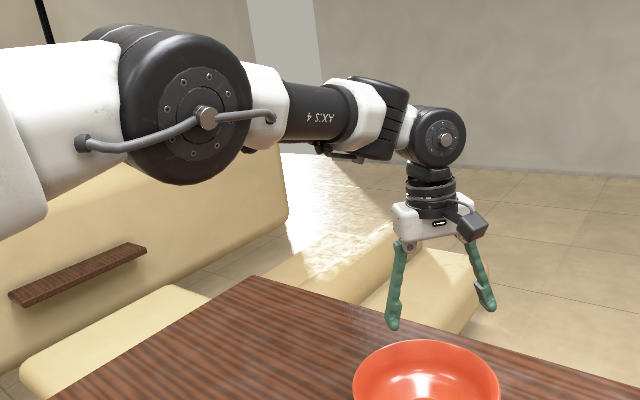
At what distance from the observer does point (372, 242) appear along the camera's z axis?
2.072 metres

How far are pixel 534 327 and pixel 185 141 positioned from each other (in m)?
2.074

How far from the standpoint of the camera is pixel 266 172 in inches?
102.23

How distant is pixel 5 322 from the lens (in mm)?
1651

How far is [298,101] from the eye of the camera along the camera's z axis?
41.0 centimetres

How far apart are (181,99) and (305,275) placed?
190.8 cm

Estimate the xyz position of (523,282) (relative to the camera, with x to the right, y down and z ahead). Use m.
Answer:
(1.047, 0.424, 2.359)

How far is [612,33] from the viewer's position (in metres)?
3.366

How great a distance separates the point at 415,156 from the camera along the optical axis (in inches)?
21.34

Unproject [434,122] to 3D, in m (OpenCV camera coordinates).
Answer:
(0.133, -0.090, 0.531)

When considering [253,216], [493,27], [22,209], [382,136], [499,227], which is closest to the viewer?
[22,209]

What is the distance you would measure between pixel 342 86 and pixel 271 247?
9.117 ft

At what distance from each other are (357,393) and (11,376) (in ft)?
7.307

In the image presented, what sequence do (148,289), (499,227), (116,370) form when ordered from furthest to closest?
(499,227)
(148,289)
(116,370)

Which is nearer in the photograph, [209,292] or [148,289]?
[148,289]

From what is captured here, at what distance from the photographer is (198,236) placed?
7.462 feet

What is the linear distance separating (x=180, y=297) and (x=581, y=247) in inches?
88.36

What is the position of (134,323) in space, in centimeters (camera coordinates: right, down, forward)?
(-59.4, 39.5, 146.8)

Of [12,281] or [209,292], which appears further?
[209,292]

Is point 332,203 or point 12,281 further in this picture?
point 332,203

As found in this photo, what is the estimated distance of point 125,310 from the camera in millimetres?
1556

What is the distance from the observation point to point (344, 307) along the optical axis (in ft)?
2.956

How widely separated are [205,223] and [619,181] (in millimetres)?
3177
